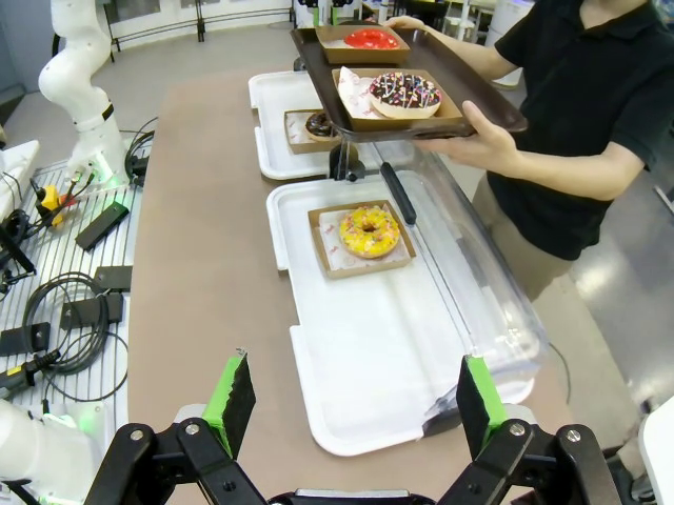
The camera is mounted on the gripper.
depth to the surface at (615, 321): 155.0 cm
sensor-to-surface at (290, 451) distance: 42.4 cm
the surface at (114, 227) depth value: 82.3 cm
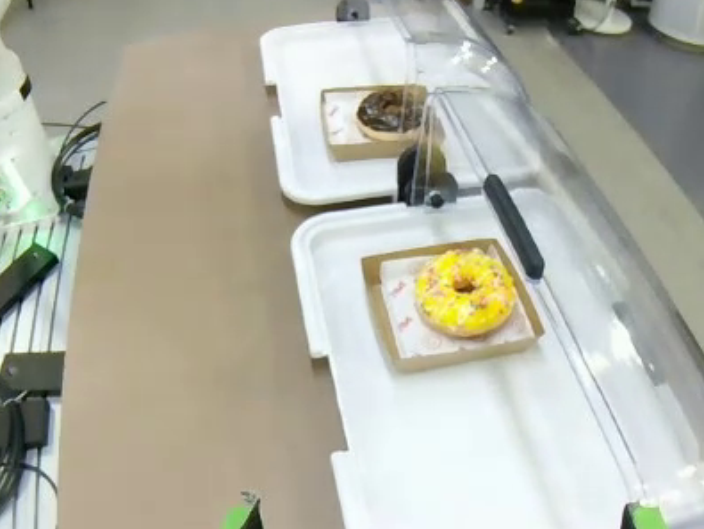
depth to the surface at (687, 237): 195.2 cm
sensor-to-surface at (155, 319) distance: 62.8 cm
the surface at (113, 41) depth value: 291.9 cm
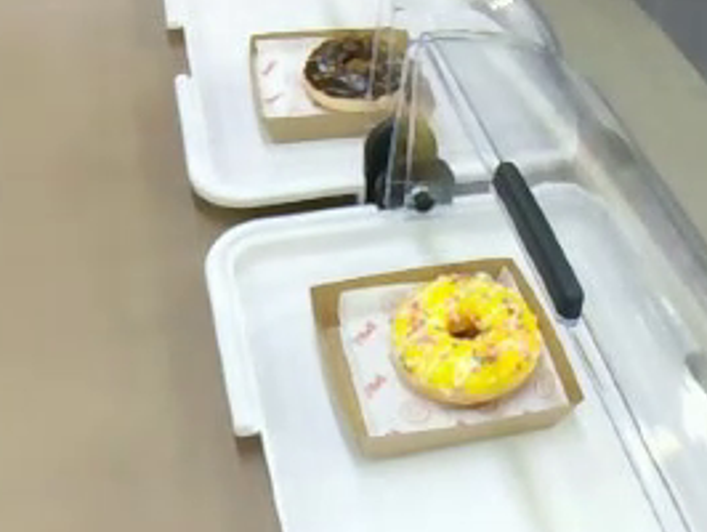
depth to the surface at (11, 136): 80.9 cm
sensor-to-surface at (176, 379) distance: 61.4 cm
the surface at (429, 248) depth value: 67.5 cm
